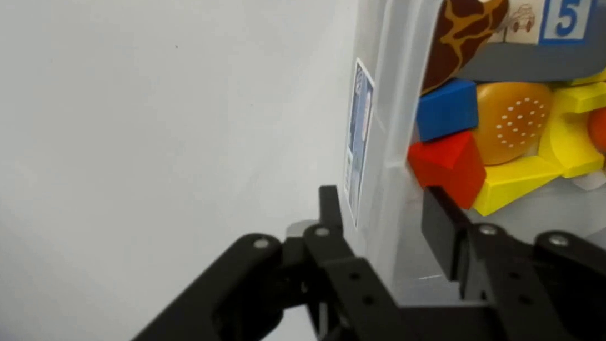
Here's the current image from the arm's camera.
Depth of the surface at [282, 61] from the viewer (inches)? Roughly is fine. roughly 9 inches
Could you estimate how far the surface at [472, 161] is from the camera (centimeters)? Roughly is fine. roughly 26 centimeters
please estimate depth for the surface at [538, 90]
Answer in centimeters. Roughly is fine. roughly 25 centimeters
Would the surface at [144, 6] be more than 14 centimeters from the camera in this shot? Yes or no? yes
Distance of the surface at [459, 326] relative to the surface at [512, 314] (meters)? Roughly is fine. roughly 0.01 meters
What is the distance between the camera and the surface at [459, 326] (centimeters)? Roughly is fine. roughly 9 centimeters
